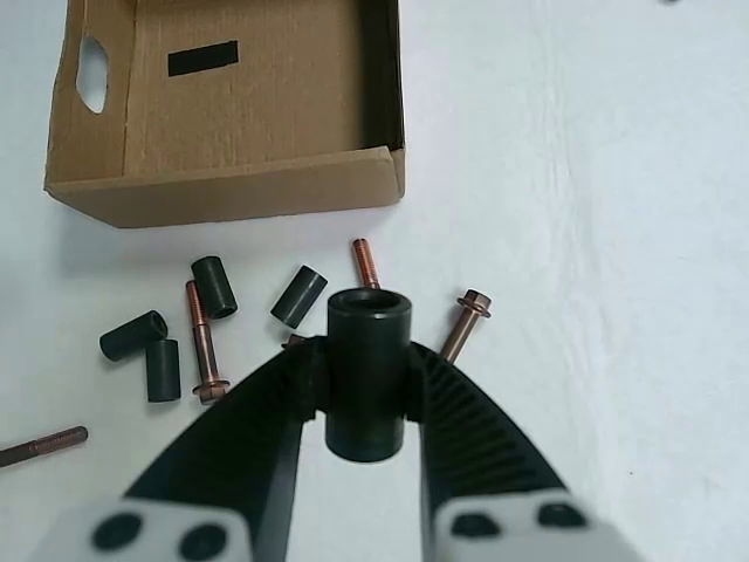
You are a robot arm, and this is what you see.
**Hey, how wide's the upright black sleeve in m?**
Roughly 0.020 meters.

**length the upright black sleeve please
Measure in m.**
Roughly 0.044 meters.

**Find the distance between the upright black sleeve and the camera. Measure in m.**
Roughly 0.128 meters.

